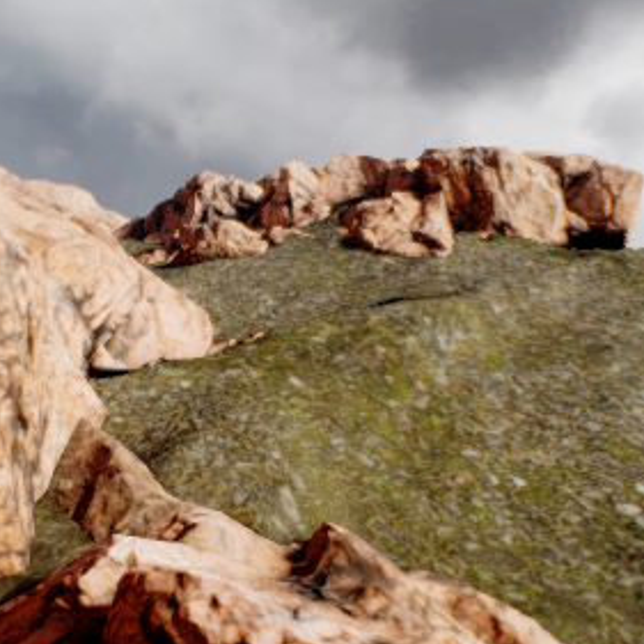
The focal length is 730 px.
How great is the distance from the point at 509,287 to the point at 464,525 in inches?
1717

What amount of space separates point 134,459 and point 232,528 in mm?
7693

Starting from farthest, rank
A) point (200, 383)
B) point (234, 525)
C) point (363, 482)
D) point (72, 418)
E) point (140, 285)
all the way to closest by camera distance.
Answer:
point (140, 285)
point (200, 383)
point (363, 482)
point (72, 418)
point (234, 525)

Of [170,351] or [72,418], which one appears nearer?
[72,418]

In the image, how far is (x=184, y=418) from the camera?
133 feet

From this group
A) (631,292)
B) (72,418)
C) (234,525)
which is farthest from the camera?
(631,292)

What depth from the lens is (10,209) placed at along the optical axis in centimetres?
4347

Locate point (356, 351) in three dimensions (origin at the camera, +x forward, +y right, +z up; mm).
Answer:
(54279, 2097, -2444)

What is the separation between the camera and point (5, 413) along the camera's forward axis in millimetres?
27220

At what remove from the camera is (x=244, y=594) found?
18953 mm

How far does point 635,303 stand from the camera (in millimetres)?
81306

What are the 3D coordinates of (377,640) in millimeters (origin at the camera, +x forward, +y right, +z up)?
(19190, 1406, -8520)

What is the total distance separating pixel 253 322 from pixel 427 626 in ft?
158

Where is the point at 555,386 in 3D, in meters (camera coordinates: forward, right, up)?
(59.73, 17.07, -5.34)

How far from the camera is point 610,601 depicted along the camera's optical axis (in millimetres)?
34597

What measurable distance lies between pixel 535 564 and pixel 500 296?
42364mm

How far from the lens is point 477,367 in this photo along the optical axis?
192 ft

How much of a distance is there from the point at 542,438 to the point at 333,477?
60.3ft

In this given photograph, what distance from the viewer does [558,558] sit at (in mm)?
38118

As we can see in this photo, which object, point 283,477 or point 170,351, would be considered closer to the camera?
point 283,477

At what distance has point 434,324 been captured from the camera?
61.9m

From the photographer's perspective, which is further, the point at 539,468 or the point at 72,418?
the point at 539,468

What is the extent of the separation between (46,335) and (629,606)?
30594 mm
